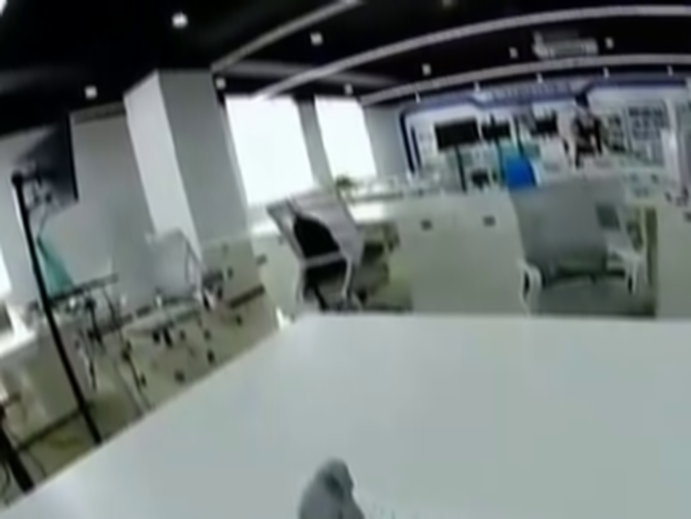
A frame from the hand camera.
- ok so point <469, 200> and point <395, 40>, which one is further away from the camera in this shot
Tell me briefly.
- Point <395, 40> is the more distant one.
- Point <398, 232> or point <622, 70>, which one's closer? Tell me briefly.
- Point <398, 232> is closest.
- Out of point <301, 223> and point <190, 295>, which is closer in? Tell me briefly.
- Point <301, 223>.
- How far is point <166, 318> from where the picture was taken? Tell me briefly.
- Maybe 2.90 metres.
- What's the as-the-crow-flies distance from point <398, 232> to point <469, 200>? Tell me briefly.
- approx 0.57 metres
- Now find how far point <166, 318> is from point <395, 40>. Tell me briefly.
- Best guess: 4.32 metres.
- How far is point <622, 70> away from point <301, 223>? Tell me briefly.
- Best guess: 5.78 metres.
